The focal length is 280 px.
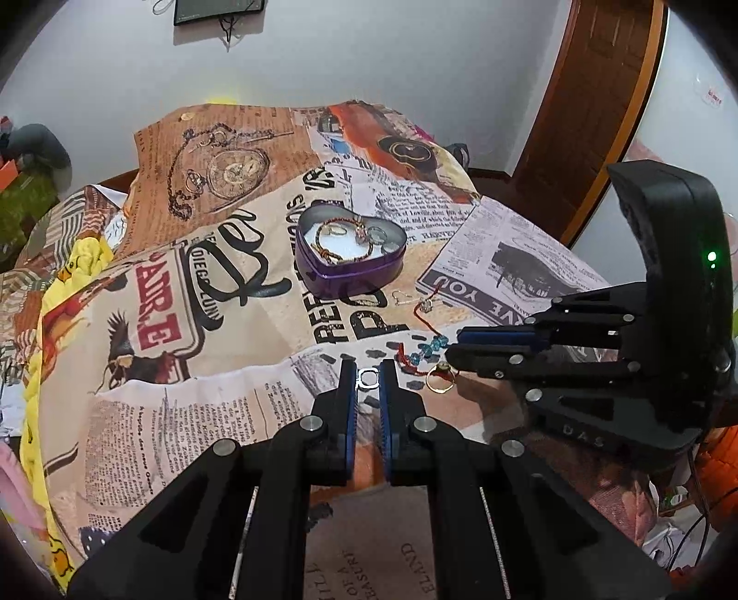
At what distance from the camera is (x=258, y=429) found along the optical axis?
0.146 m

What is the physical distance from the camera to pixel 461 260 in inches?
11.35

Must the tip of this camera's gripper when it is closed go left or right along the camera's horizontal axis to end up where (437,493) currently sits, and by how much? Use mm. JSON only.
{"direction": "right", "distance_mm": 17}

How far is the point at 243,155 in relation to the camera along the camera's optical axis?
0.483 meters

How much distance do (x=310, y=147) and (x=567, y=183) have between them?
1867 mm

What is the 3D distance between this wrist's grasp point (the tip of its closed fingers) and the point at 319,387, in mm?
49

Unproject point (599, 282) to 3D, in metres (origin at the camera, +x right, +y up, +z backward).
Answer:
(0.316, 0.021, -0.293)

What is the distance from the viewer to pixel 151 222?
0.397 metres

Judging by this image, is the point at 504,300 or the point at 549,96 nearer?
the point at 504,300

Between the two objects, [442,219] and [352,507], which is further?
[442,219]

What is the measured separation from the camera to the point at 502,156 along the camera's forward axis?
1.907 meters

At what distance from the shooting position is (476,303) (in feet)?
0.793

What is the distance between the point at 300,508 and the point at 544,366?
0.117 metres

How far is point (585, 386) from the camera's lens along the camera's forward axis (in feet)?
0.305

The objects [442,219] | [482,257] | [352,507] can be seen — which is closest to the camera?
[352,507]

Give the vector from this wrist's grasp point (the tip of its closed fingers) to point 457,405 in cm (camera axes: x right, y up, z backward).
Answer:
(5.5, -3.2, -3.1)

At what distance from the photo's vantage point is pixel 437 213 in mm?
346

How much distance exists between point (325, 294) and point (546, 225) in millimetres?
2111

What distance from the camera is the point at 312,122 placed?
66.9cm

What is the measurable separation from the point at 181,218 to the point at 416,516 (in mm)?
526

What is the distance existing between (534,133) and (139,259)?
237.3 centimetres

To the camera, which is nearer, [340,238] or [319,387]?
[319,387]

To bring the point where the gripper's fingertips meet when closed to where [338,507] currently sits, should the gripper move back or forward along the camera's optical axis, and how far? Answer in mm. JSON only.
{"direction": "back", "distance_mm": 20}

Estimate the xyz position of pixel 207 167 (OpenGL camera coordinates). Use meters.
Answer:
(-0.312, 0.251, -0.441)

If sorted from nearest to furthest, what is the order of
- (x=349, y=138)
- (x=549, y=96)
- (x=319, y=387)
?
(x=319, y=387), (x=349, y=138), (x=549, y=96)

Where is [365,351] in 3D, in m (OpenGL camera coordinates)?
(-0.003, -0.036, -0.191)

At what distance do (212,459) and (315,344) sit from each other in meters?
0.130
